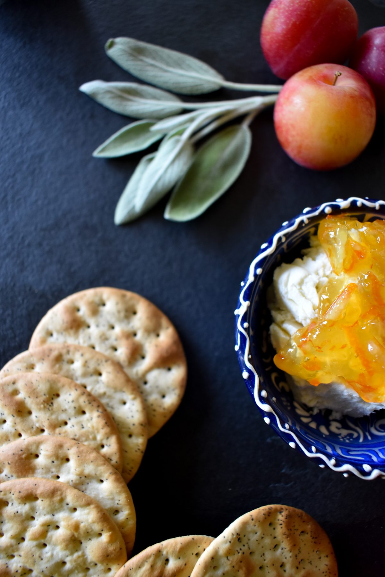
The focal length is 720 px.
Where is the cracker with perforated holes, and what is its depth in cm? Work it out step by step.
Location: (124, 342)
Edge pixels: (64, 299), (184, 387)
Apparent size = sqrt((184 - 64)^2 + (387 - 299)^2) = 149 px
True size: about 6.1 cm
Distance from the camera = focal length * true size / apparent size = 720 * 6.1 / 149 = 29.5 cm
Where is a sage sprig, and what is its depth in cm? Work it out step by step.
Location: (175, 129)
Edge pixels: (145, 43), (202, 211)
Apparent size = sqrt((202 - 145)^2 + (211 - 43)^2) = 177 px
True size: about 7.5 cm
Distance from the camera = focal length * true size / apparent size = 720 * 7.5 / 177 = 30.5 cm
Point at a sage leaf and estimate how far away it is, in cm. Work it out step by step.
Location: (163, 66)
Edge pixels: (106, 46), (221, 86)
Apparent size = sqrt((221 - 106)^2 + (86 - 46)^2) = 122 px
True size: about 5.2 cm
Distance from the camera = focal length * true size / apparent size = 720 * 5.2 / 122 = 30.7 cm
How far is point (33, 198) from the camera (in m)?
0.31
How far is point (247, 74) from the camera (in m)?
0.31
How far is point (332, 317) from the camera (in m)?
0.24
